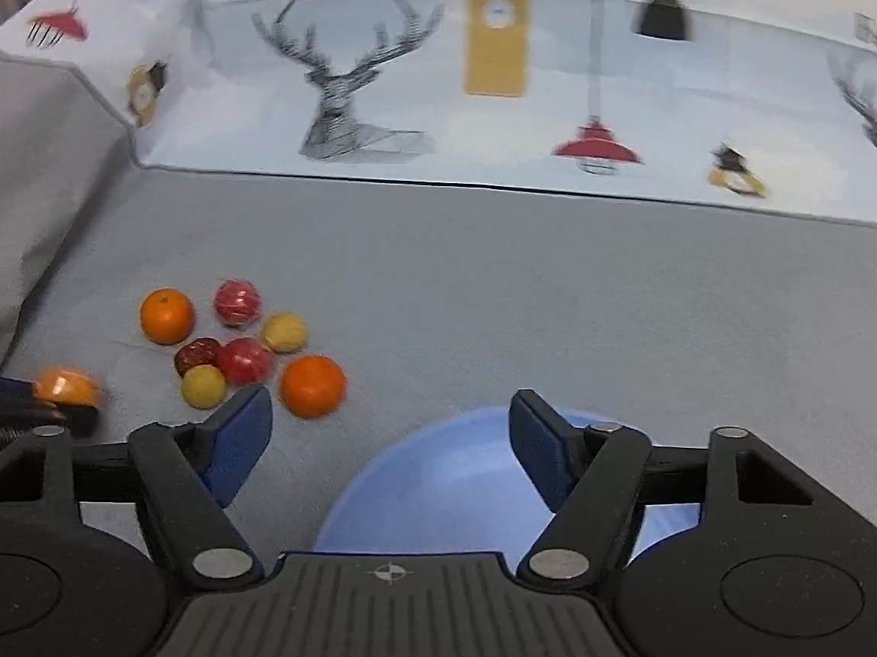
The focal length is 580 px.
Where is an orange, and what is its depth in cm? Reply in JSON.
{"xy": [314, 381], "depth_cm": 31.1}
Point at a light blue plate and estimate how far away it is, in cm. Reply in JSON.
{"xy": [449, 487], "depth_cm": 27.0}
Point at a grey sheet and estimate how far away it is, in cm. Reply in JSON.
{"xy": [856, 346], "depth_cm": 30.1}
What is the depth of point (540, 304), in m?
0.37
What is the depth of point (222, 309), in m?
0.36
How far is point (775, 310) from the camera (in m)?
0.34
